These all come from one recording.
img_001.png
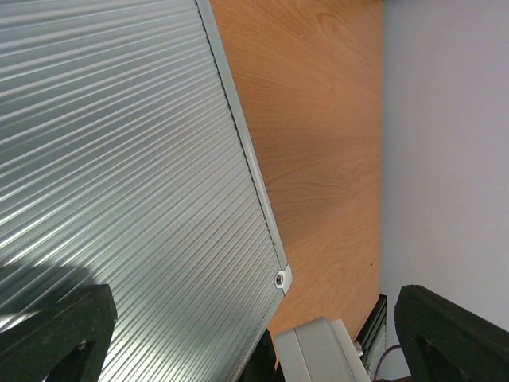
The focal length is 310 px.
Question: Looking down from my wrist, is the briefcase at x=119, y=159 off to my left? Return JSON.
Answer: {"answer": true}

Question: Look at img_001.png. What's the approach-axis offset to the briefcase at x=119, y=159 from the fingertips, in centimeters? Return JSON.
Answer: {"answer_cm": 4}

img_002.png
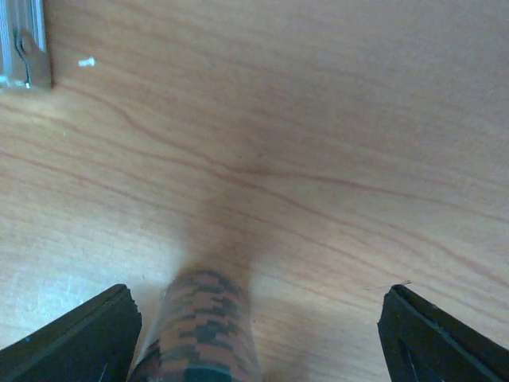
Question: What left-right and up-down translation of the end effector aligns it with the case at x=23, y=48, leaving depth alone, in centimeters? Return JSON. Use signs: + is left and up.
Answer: {"left_cm": 9, "up_cm": 7}

